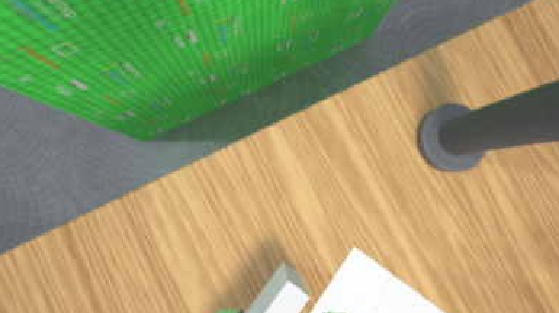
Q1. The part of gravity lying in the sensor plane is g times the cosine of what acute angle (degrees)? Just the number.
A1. 84

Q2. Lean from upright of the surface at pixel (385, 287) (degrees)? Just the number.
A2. 90

